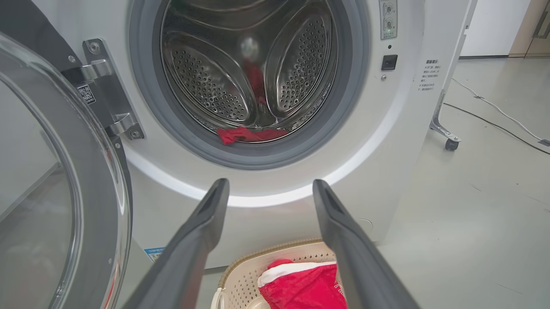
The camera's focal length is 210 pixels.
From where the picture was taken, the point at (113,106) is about 27.2 cm away.
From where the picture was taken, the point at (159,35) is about 26.1 cm away.
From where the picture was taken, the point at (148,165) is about 33.2 cm away.
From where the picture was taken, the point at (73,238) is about 19.1 cm away.
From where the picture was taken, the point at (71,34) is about 22.8 cm away.
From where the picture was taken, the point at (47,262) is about 16.9 cm away.
